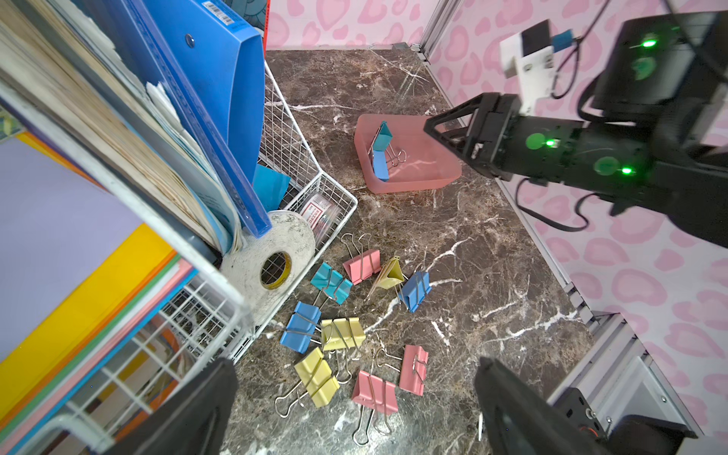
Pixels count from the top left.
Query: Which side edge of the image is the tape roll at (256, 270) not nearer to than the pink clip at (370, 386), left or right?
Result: right
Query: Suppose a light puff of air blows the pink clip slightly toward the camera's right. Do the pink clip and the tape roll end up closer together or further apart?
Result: further apart
